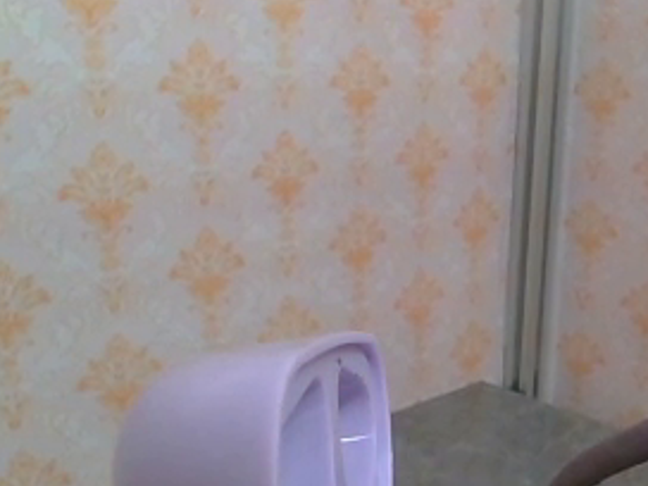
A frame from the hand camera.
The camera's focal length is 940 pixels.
> How far away does point column 89, row 227 sit from the point where this was shot in centimetres? Number only.
62.2
> Okay, point column 465, row 353 versus point column 260, row 418: which one's closer to the camera?
point column 260, row 418
> Estimate how far from the lens point column 468, row 108 is. Report lengths in centimetres. Number only.
82.7
